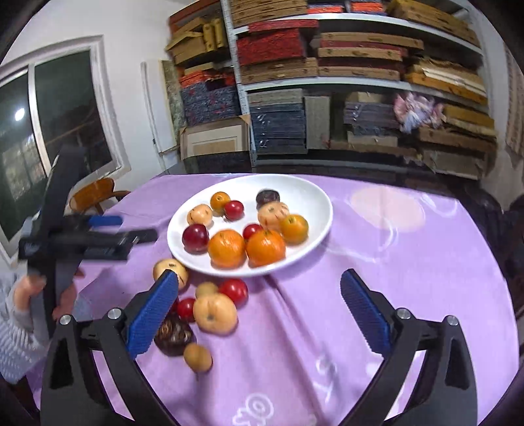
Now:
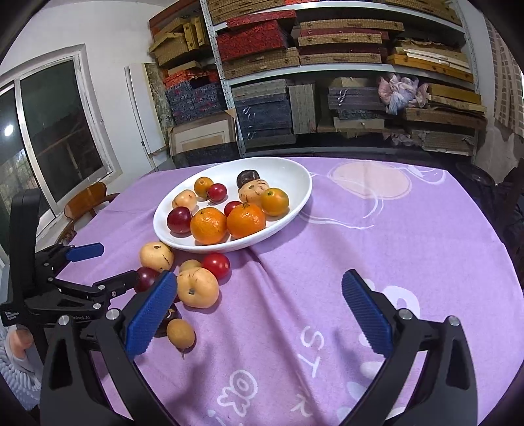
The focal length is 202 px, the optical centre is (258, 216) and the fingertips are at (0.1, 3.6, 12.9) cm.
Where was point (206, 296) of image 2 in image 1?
[224, 322]
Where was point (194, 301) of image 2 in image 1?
[211, 327]
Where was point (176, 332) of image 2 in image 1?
[193, 355]
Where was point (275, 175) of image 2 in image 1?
[296, 198]
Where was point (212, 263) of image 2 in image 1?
[231, 289]
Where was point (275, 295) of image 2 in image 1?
[293, 323]
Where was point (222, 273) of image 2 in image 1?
[240, 299]
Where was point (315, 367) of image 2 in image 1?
[328, 393]
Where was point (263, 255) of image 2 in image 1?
[282, 283]
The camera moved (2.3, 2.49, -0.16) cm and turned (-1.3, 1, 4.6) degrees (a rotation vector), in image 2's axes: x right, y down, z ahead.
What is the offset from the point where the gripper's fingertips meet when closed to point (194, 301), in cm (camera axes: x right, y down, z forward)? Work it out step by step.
Match in image 1: (211, 327)
Lens distortion: too large to triangulate
Depth by eye ≈ 17.5 cm
Right of the camera ≈ -6.3 cm
Down from the camera ≈ 8.2 cm
From the fingertips = (right, down, depth) - fingertips = (-6.3, 8.2, 17.5) - (0.1, 3.6, 12.9) = (-6.4, 4.6, 4.6) cm
Between the fingers? no
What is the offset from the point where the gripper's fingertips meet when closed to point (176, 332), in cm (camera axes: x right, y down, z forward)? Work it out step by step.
Match in image 1: (193, 355)
Lens distortion: too large to triangulate
Depth by eye ≈ 14.4 cm
Right of the camera ≈ -7.2 cm
Down from the camera ≈ 10.1 cm
From the fingertips = (right, down, depth) - fingertips = (-7.2, 10.1, 14.4) - (0.1, 3.6, 12.9) = (-7.3, 6.5, 1.5) cm
Between the fingers? no
